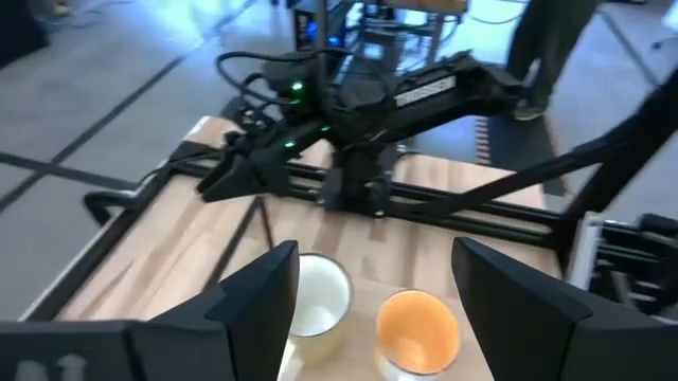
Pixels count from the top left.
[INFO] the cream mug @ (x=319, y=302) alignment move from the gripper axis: left: 1.3 in / down: 6.5 in
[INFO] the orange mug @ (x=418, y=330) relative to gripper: right: 2.8 in / down: 8.0 in / forward: 7.6 in
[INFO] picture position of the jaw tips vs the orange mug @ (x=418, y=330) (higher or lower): higher
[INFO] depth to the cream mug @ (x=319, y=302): 13.7 in
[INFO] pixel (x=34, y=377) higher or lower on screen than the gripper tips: lower
